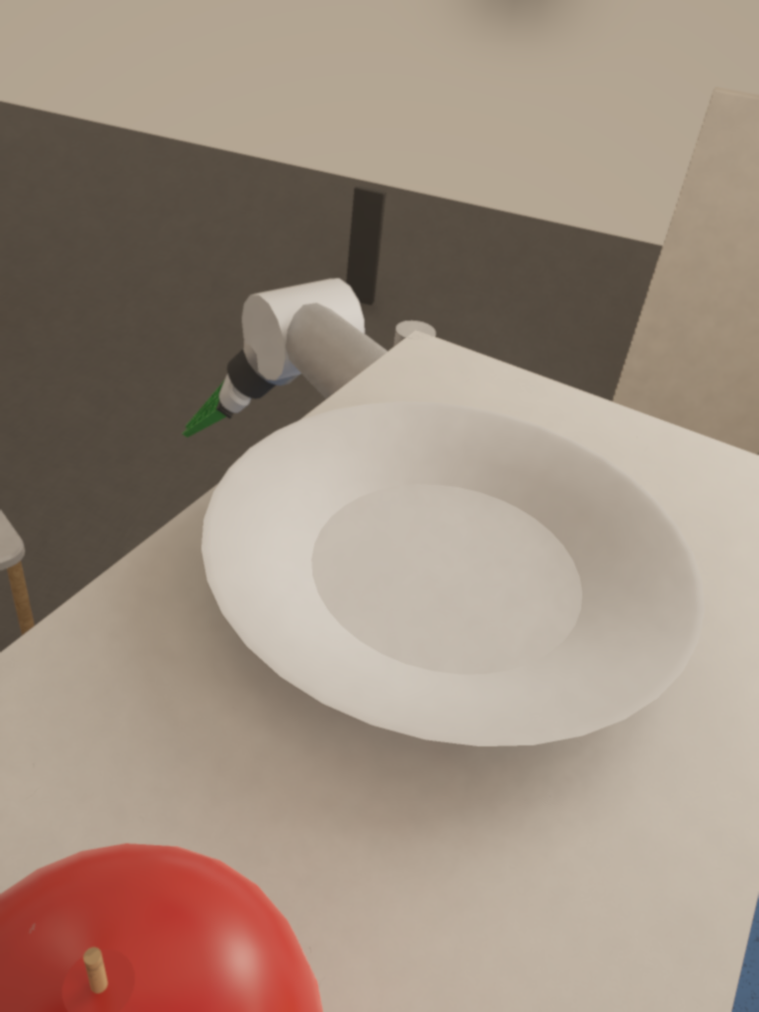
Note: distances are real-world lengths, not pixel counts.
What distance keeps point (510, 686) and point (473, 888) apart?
64mm

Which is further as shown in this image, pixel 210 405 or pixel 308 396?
pixel 308 396

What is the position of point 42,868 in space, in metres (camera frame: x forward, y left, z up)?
(0.162, 0.063, -0.068)

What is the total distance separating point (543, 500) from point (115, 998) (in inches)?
9.92

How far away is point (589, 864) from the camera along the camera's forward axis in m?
0.237

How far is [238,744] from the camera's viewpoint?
0.834 ft

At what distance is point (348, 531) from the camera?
327 mm

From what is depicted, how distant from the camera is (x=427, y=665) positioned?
11.02 inches

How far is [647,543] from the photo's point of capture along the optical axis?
32.2 centimetres

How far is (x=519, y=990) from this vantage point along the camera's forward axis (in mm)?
209

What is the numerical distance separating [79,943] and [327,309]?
928 millimetres

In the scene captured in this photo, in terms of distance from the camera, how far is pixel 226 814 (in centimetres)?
23.7

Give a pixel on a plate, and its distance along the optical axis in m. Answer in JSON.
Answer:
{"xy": [453, 573], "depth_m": 0.315}

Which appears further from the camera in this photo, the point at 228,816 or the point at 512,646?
the point at 512,646

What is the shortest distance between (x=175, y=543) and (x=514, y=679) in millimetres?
132

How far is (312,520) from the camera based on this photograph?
327 mm

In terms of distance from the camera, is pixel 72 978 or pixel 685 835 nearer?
pixel 72 978

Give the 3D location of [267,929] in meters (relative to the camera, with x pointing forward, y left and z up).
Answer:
(0.156, 0.020, -0.076)
